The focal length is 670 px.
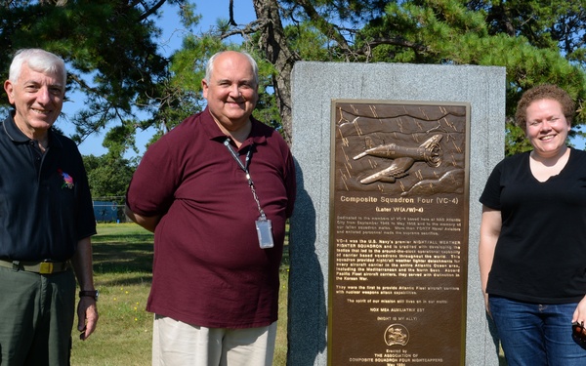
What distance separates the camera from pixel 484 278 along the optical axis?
11.6ft

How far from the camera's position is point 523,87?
8.65 metres

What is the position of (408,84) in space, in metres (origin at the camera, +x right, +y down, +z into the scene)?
(0.72, -0.61, 4.16)

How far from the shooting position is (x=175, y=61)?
27.5ft

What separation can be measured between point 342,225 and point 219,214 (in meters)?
1.22

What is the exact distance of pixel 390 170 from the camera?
160 inches

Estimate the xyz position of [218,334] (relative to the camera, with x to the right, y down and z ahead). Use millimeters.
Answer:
(-350, 710, 3133)

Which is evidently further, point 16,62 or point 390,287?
point 390,287

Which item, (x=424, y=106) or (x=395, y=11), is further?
(x=395, y=11)

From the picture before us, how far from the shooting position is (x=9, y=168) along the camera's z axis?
9.23ft

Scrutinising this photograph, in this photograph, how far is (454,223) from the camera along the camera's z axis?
4.13 metres

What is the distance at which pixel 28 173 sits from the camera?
2844 mm

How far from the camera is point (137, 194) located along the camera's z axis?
125 inches

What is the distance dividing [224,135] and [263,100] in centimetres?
2431

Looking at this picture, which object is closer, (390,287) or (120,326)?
(390,287)

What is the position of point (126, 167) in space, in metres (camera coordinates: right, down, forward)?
(-14.22, -1.33, 57.06)

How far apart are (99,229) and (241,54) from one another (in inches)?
1332

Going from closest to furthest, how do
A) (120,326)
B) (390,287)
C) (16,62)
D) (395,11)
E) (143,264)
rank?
1. (16,62)
2. (390,287)
3. (120,326)
4. (395,11)
5. (143,264)

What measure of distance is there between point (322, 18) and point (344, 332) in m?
7.06

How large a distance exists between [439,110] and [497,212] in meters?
0.91

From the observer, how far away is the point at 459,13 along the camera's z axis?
31.3 feet

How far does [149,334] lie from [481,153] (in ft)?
14.0

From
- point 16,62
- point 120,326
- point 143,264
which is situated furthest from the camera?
point 143,264
